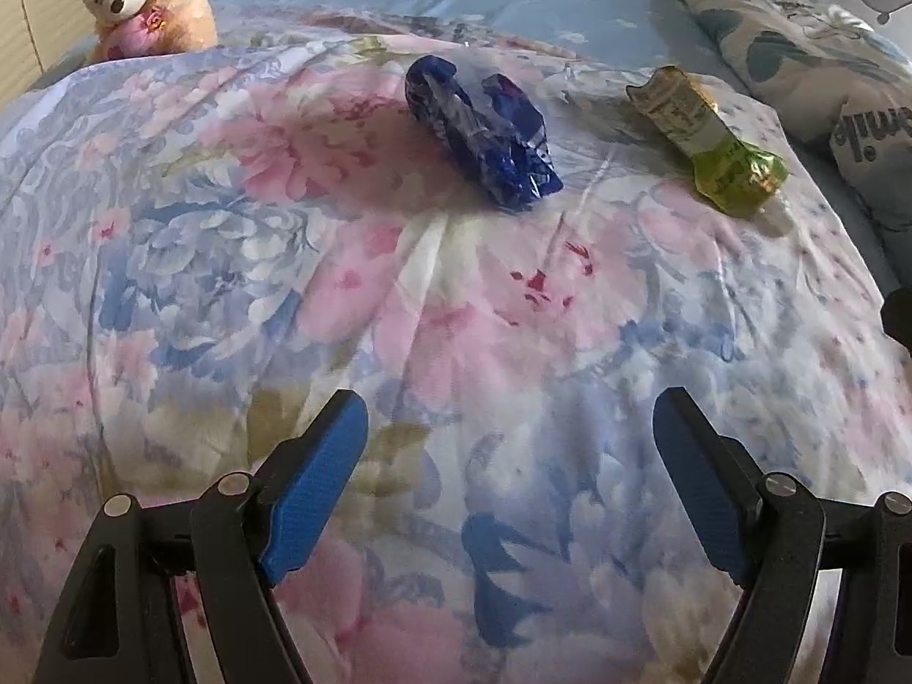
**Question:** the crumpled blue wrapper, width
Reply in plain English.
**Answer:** The physical width of the crumpled blue wrapper comes out to 47 millimeters.

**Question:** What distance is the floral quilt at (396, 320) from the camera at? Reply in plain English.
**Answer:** Looking through the camera, the floral quilt is about 179 millimeters away.

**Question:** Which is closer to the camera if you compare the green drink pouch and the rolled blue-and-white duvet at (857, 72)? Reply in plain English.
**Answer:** When the green drink pouch and the rolled blue-and-white duvet are compared by distance to the camera, the closer is the green drink pouch.

